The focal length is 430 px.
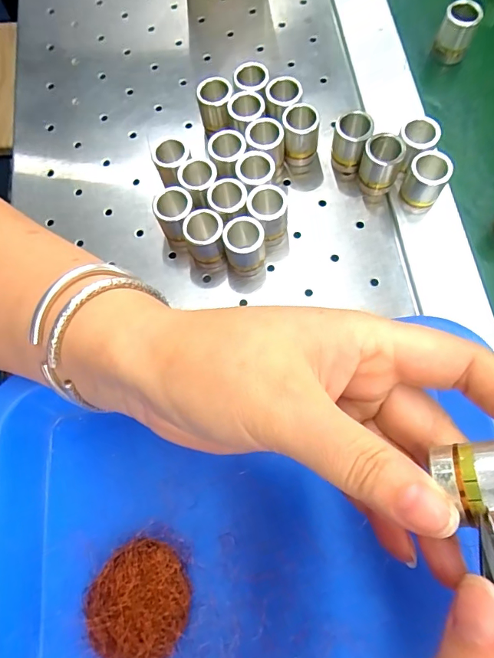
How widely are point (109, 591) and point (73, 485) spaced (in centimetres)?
5.9

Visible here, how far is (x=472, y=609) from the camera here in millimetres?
102

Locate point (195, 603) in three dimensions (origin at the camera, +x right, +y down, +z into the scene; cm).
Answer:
(-2.5, 13.2, 20.5)

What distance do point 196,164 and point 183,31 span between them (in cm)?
15.0

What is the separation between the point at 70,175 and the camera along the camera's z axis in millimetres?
308

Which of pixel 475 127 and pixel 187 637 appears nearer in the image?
pixel 187 637

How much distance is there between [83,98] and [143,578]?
31.9 cm

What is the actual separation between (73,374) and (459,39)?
323 millimetres

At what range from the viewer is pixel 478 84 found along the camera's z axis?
29.9 cm

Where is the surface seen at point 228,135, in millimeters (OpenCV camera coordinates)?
(-11, -117, 260)

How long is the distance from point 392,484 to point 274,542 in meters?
0.12

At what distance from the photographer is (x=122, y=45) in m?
0.33

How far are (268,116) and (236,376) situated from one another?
19.7cm

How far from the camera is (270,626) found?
0.20 m

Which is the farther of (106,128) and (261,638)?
(106,128)

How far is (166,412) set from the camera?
0.475 ft

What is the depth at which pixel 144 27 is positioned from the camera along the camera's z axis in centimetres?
33.4

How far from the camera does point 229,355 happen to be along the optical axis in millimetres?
131

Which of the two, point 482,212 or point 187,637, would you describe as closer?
point 187,637

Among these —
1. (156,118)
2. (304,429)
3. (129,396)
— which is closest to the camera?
(304,429)

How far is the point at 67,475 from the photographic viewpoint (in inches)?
9.20

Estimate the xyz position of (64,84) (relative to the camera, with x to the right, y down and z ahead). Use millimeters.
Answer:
(-136, -182, 322)

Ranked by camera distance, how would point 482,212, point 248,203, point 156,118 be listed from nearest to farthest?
point 248,203 → point 482,212 → point 156,118
